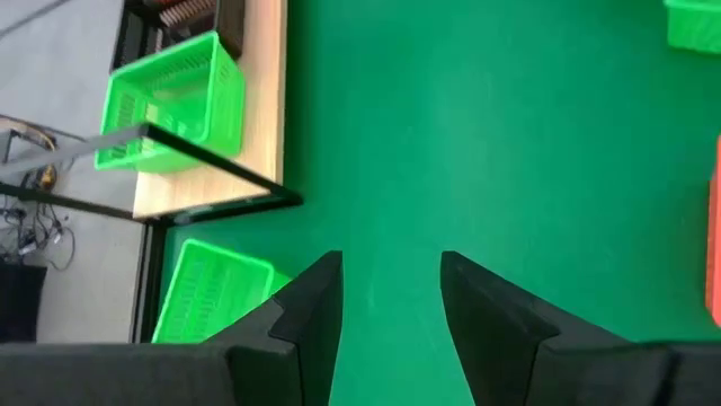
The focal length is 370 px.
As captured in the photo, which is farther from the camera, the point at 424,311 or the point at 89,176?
the point at 89,176

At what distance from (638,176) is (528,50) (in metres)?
0.138

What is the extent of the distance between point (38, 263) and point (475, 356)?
107.41 inches

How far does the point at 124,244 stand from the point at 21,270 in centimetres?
64.7

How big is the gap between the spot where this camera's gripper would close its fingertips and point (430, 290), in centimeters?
20.5

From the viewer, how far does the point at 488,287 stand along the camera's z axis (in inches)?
3.14

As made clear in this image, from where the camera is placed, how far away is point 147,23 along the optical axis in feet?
1.422

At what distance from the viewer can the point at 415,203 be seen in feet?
1.071

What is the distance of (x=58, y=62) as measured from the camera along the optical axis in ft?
8.158

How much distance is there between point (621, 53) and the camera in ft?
0.935

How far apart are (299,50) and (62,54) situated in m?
3.001

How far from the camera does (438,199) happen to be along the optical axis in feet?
1.046

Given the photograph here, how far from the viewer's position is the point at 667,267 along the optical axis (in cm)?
24.2

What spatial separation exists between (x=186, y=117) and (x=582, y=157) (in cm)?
39.8

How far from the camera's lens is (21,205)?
2.256 meters

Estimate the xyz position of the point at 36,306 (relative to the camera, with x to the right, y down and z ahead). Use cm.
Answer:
(-175.5, 53.2, 193.9)

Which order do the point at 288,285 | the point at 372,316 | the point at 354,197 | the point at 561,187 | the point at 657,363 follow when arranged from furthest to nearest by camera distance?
the point at 354,197
the point at 372,316
the point at 561,187
the point at 288,285
the point at 657,363

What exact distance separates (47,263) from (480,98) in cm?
255.9

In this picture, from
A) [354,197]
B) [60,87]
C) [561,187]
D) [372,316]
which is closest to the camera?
[561,187]

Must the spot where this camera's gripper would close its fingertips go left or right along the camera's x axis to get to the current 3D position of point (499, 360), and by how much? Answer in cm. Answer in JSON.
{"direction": "right", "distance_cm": 1.8}

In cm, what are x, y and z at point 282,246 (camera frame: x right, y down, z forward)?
(-8.3, 4.0, 37.4)

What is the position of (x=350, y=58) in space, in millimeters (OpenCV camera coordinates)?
(-13, -161, 394)

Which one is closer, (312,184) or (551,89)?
(551,89)

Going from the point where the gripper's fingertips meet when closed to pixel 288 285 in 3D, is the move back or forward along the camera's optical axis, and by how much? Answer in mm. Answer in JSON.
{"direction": "back", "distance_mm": 29}

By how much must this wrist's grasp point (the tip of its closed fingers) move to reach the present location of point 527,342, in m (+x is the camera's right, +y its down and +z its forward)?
(0.019, 0.004, -0.046)

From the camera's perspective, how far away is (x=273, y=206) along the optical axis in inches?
15.33

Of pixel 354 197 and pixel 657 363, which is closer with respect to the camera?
pixel 657 363
